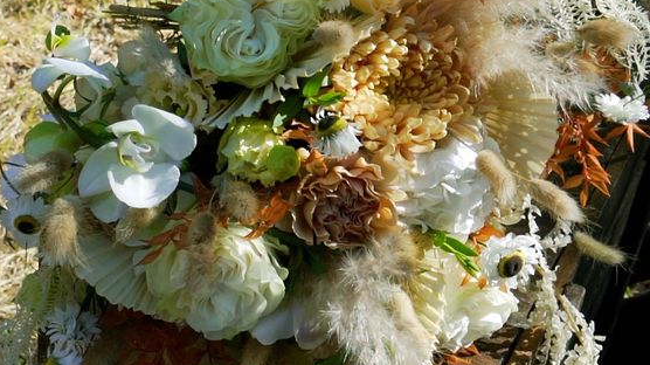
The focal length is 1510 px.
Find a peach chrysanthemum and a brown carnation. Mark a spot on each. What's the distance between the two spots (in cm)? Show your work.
Peach chrysanthemum: pixel (406, 85), depth ≈ 98.4 cm
Brown carnation: pixel (340, 202), depth ≈ 95.2 cm
Offset across the image ≈ 8.8 cm
Depth offset = 98.4 - 95.2 = 3.2 cm
Distance = √(offset across the image² + depth offset²) = √(8.8² + 3.2²) = 9.4 cm
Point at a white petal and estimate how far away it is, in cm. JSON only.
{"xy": [144, 184], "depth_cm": 94.8}
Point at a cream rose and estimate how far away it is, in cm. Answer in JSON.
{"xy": [244, 20], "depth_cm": 96.4}
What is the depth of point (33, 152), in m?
0.995
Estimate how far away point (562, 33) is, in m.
1.052
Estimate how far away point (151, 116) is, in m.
0.953
